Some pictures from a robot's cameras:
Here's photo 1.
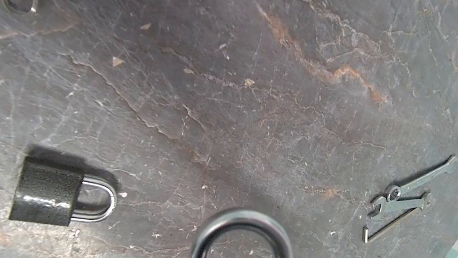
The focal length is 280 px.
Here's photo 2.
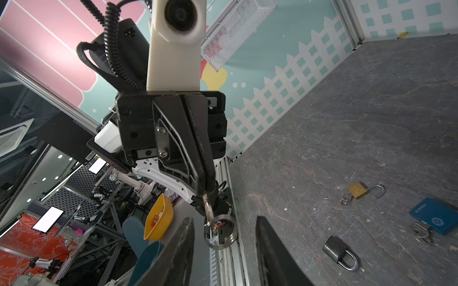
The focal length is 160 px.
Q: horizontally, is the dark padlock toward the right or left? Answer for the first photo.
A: left
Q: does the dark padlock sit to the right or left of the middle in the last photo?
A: right
